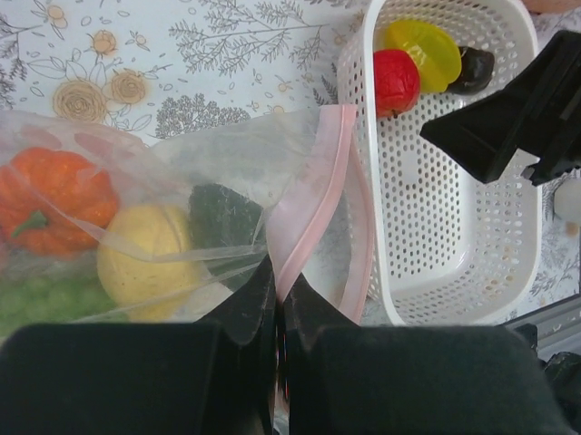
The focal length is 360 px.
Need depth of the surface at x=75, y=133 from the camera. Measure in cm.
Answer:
28.6 cm
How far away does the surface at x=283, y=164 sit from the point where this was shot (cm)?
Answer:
34.8 cm
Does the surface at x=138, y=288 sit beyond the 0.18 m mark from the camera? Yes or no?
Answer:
yes
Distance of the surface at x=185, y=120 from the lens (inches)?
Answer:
12.9 in
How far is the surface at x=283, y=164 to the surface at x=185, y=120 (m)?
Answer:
0.100 m
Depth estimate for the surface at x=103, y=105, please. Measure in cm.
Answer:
29.9 cm
